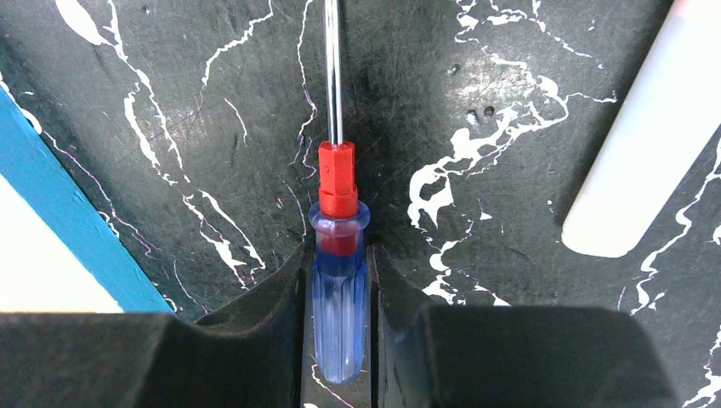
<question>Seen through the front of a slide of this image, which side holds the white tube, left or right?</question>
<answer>right</answer>
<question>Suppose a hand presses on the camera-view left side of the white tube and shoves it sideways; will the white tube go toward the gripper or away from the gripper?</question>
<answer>away from the gripper</answer>
